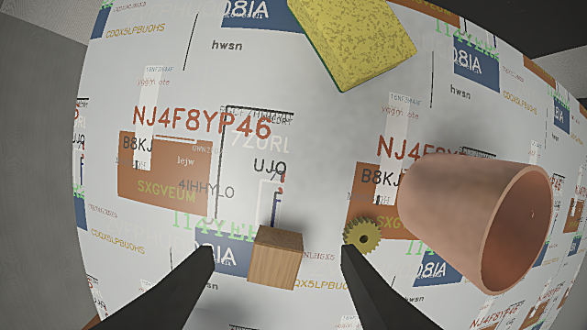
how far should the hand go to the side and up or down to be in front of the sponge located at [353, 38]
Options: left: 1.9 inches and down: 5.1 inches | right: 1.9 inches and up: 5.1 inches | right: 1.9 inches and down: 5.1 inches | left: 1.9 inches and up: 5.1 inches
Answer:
right: 1.9 inches and up: 5.1 inches
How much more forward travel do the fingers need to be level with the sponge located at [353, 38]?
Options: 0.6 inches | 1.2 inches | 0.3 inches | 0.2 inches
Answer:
1.2 inches
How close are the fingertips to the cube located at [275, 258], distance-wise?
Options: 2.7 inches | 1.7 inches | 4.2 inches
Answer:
1.7 inches
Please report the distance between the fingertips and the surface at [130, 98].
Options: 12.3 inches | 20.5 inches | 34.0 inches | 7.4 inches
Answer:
7.4 inches
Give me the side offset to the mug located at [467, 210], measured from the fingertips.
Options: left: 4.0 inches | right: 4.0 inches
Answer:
right: 4.0 inches
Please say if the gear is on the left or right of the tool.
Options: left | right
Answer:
right
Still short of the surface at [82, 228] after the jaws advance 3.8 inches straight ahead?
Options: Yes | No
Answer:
No
